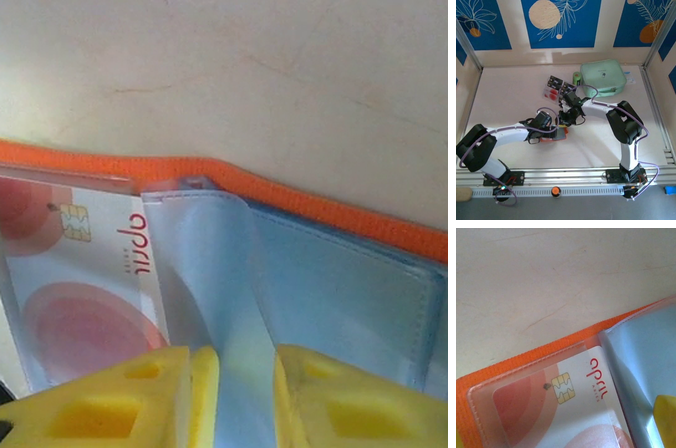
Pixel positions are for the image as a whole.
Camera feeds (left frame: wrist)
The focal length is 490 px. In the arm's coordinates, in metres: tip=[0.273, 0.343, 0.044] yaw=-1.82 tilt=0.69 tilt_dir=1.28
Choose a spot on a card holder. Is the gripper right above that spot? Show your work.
Card holder: pixel (352, 219)
Spot straight below the gripper: (305, 303)
Gap right in the image ≈ 0.007 m
Gap up in the image ≈ 0.022 m
Image right, in the arm's axes = (cos(yaw), sin(yaw)) = (cos(-1.82), sin(-1.82)) = (-0.247, -0.969)
Image up, in the arm's axes = (-sin(yaw), cos(yaw)) = (0.969, -0.247)
Move = gap right × image right + gap up × image up = 0.007 × (-0.247, -0.969) + 0.022 × (0.969, -0.247) = (0.020, -0.012) m
Target = tip + move = (0.273, 0.343) + (0.020, -0.012) = (0.293, 0.331) m
Distance to move = √(0.020² + (-0.012)²) = 0.023 m
Lined up (within 0.02 m)? 0.023 ≥ 0.02, so no
